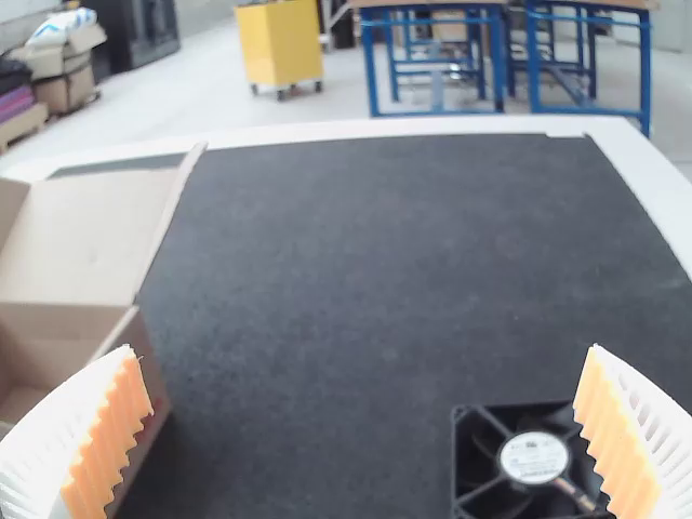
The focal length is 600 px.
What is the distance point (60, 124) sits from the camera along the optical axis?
5.511m

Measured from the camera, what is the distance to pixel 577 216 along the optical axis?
0.640 m

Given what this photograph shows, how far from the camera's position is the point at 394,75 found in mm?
4586

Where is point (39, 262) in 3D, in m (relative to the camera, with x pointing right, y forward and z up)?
(-0.251, 0.414, 0.008)

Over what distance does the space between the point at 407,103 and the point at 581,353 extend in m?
4.266

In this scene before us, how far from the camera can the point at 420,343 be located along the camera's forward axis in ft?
1.515

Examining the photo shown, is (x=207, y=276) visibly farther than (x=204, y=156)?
No

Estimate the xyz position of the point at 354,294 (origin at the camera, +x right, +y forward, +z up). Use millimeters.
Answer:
(0, 537, -20)

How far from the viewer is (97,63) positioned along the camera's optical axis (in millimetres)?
6600

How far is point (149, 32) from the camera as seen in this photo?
690.7cm

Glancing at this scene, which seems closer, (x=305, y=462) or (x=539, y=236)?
(x=305, y=462)

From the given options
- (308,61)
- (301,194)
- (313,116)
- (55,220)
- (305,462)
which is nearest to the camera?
(305,462)

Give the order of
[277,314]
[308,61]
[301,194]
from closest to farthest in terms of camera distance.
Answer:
[277,314]
[301,194]
[308,61]

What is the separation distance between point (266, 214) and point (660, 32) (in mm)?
8288

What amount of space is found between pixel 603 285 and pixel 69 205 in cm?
47.5

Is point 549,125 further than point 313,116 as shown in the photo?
No

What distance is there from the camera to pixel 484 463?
1.089ft

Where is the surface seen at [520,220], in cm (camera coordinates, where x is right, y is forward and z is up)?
(18.6, 64.2, 5.8)

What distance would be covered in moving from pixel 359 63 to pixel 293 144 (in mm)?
5621

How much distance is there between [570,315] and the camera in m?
0.472

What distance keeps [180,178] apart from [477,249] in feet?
1.003

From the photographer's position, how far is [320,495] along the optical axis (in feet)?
1.094

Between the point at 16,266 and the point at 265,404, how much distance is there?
0.235 meters
